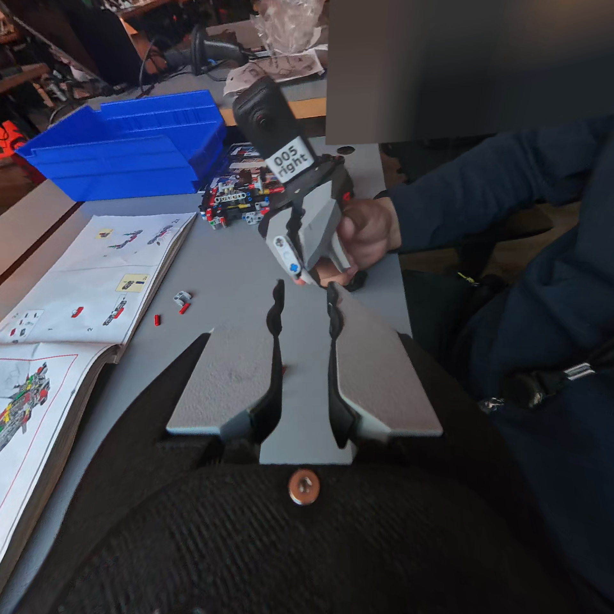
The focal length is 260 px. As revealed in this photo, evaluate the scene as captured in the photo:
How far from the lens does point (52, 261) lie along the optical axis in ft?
1.337

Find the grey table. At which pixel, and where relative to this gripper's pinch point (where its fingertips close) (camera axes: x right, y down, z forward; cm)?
[232, 265], offset (-10.2, -4.2, 20.0)

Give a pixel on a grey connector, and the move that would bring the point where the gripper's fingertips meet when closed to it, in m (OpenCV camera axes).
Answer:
(181, 296), offset (-0.156, 0.002, 0.169)

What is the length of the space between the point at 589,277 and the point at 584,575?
0.731ft

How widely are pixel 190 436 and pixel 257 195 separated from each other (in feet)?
1.290

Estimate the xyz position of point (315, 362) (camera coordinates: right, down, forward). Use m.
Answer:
(0.009, 0.055, 0.256)

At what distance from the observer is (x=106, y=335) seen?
0.301 meters

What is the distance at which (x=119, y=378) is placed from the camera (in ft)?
0.887

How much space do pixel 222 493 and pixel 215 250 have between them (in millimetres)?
367

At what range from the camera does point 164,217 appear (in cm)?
43.5

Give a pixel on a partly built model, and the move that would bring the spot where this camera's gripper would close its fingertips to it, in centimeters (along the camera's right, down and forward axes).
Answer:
(239, 200), offset (-10.5, -15.3, 25.2)

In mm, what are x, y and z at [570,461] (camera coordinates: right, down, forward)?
(185, 109, 181)

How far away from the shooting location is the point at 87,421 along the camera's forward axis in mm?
247

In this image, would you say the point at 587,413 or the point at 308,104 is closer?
the point at 587,413

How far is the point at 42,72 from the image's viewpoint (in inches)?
57.32

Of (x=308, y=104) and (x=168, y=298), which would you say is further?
(x=308, y=104)

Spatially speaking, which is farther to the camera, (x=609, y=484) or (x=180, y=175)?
(x=180, y=175)

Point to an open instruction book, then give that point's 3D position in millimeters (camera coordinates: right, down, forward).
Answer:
[99, 275], at (-287, -44, 357)

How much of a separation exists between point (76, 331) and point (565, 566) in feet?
1.701

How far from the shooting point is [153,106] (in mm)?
539

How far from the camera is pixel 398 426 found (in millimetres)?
64
